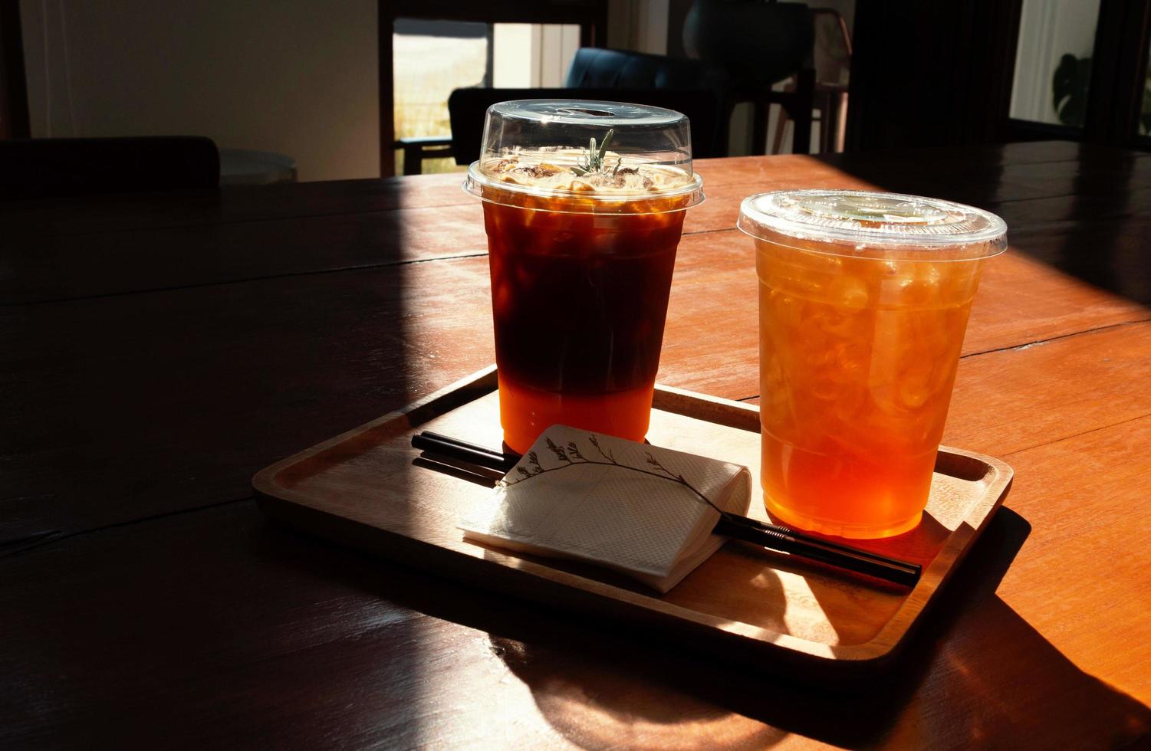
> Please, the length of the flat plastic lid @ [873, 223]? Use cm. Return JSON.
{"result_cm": 9.8}
